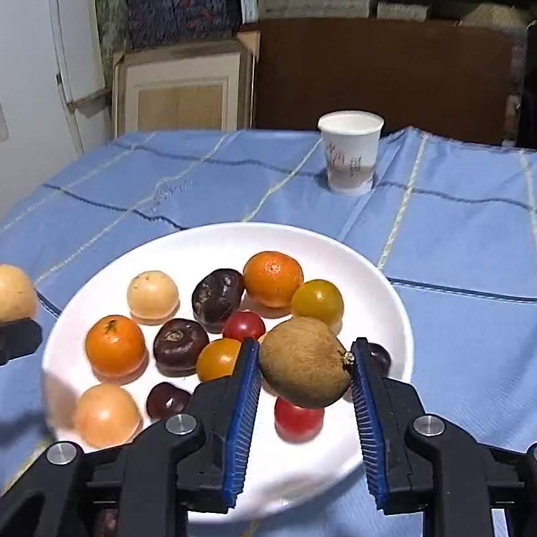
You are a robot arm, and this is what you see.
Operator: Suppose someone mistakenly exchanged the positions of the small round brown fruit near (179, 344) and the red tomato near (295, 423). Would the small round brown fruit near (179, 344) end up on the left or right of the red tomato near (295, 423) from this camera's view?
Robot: right
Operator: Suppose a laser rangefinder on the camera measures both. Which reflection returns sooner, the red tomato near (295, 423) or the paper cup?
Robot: the red tomato
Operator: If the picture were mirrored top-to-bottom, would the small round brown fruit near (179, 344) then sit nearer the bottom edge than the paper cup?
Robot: no
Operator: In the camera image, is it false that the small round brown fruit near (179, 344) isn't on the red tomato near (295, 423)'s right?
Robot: no
